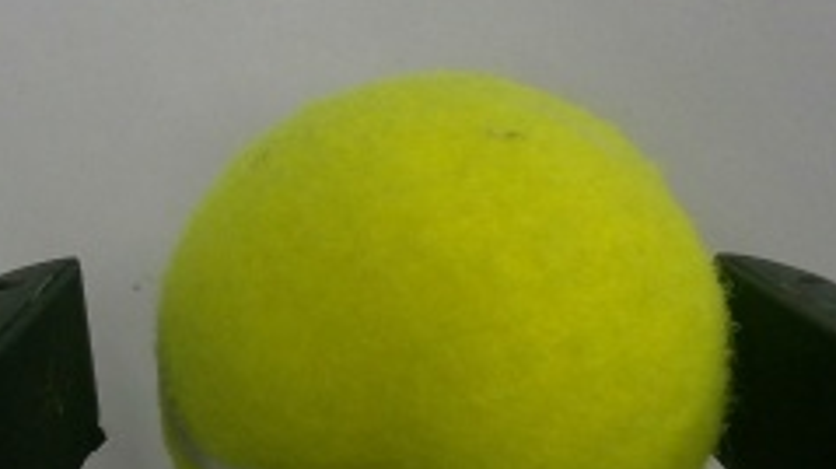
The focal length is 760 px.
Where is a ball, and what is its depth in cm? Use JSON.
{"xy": [445, 365], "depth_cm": 6.5}
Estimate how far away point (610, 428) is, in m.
0.07
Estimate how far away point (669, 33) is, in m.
0.13
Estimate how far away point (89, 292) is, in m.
0.13
